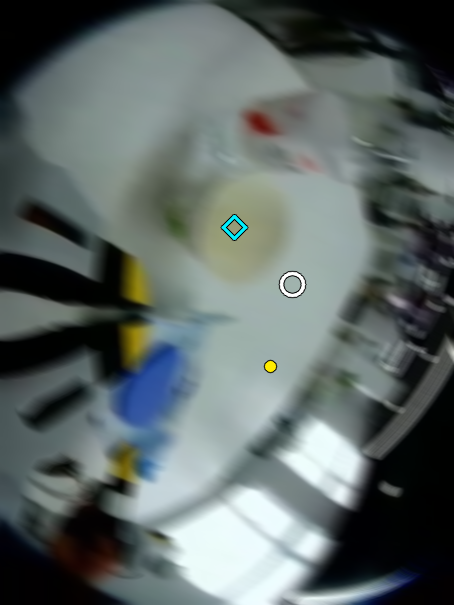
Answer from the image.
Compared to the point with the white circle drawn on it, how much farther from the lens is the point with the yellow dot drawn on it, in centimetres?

approx. 12.9 centimetres

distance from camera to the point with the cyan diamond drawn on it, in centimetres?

approx. 11.6 centimetres

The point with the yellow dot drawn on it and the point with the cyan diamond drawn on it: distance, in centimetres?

approx. 40.7 centimetres

